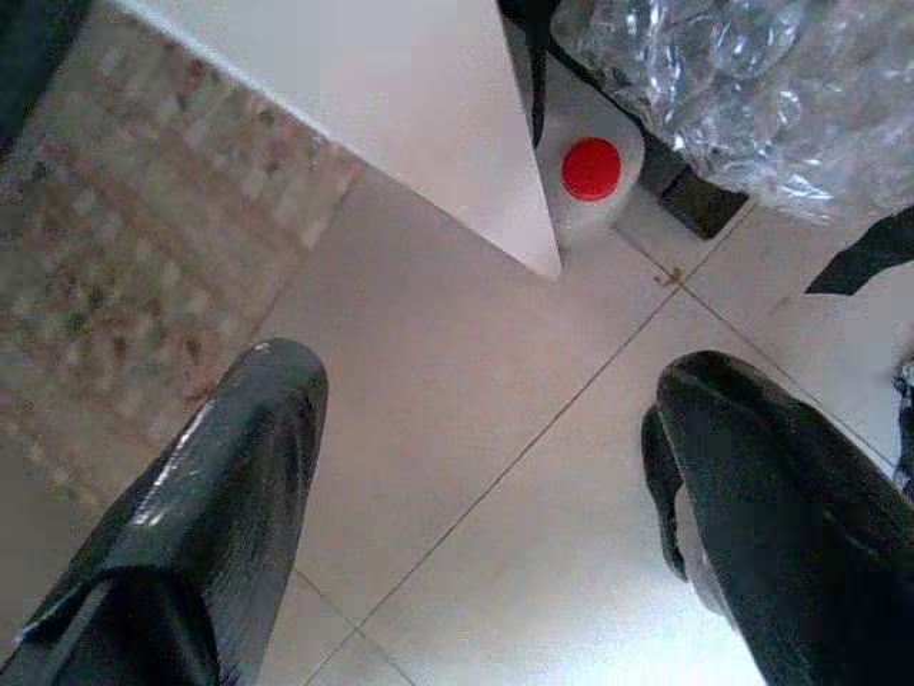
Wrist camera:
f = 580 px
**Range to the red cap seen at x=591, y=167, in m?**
It's 0.397 m away.

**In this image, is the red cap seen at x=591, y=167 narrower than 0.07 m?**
Yes.

